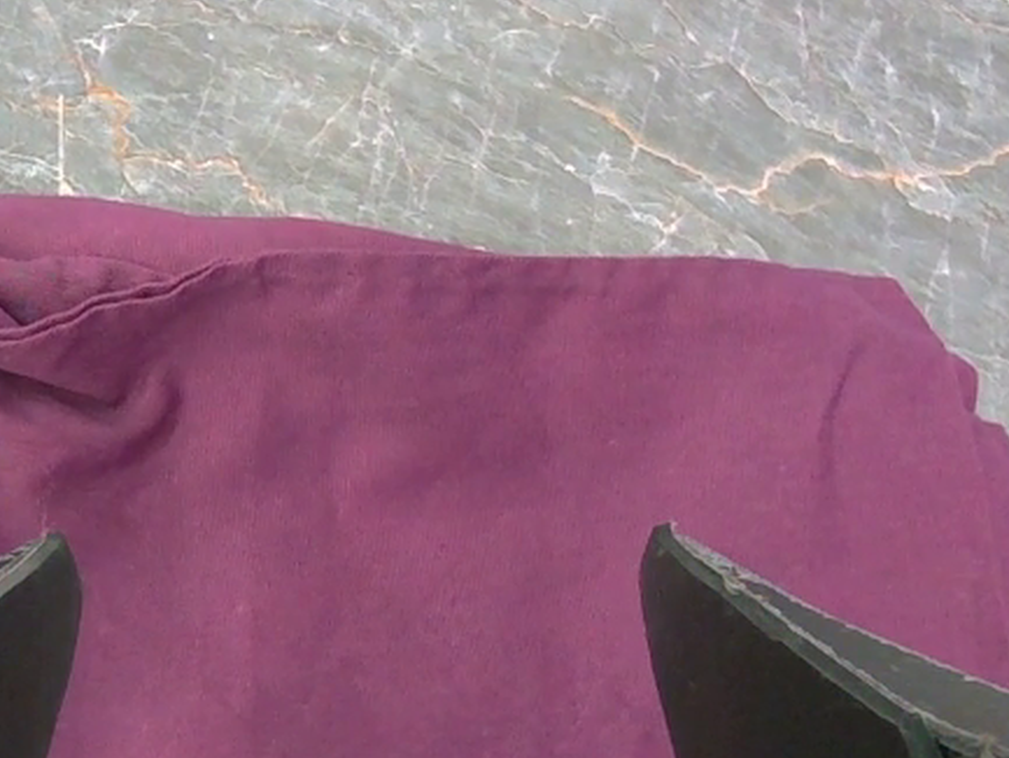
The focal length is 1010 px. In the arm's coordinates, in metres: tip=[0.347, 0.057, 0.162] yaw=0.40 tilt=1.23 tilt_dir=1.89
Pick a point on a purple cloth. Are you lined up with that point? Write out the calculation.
Purple cloth: at (355, 434)
Spot straight below the gripper: (279, 647)
Offset right in the picture ≈ 0.016 m
Offset up in the picture ≈ 0.052 m
Picture right, in the arm's axes = (cos(yaw), sin(yaw)) = (cos(0.40), sin(0.40)) = (0.921, 0.389)
Picture up, in the arm's axes = (-sin(yaw), cos(yaw)) = (-0.389, 0.921)
Move = offset right × picture right + offset up × picture up = 0.016 × (0.921, 0.389) + 0.052 × (-0.389, 0.921) = (-0.005, 0.054) m
Goal = tip + move = (0.347, 0.057) + (-0.005, 0.054) = (0.342, 0.111) m
Length of the move = √((-0.005)² + 0.054²) = 0.054 m
Lined up (within 0.02 m)? 0.054 ≥ 0.02, so no
